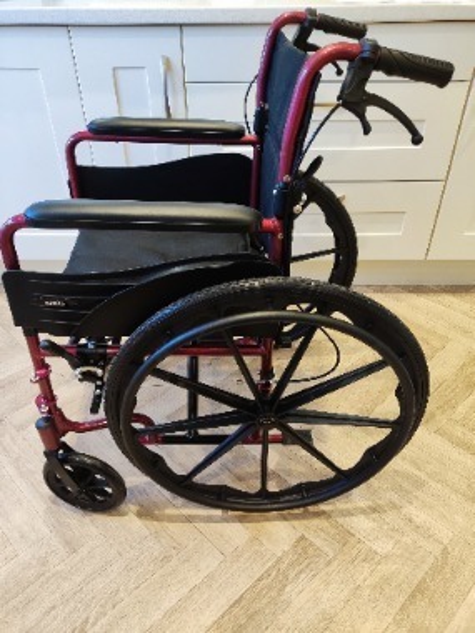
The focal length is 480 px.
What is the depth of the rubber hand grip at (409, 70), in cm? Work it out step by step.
Endpoints: (377, 58), (452, 76)
Actual size ≈ 9.7 cm
Apparent size = √((452 - 377)² + (76 - 58)²) = 77 px
Depth = focal length × actual size / apparent size = 480 × 9.7 / 77 = 60.5 cm
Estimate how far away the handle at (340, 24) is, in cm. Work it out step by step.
Endpoints: (316, 21), (366, 34)
Actual size ≈ 10.2 cm
Apparent size = √((366 - 316)² + (34 - 21)²) = 52 px
Depth = focal length × actual size / apparent size = 480 × 10.2 / 52 = 94.2 cm
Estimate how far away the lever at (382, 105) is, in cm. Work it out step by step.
Endpoints: (338, 100), (422, 136)
Actual size ≈ 12.2 cm
Apparent size = √((422 - 338)² + (136 - 100)²) = 91 px
Depth = focal length × actual size / apparent size = 480 × 12.2 / 91 = 64.4 cm
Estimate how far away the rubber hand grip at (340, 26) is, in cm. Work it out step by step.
Endpoints: (316, 21), (366, 34)
Actual size ≈ 10.2 cm
Apparent size = √((366 - 316)² + (34 - 21)²) = 52 px
Depth = focal length × actual size / apparent size = 480 × 10.2 / 52 = 94.2 cm
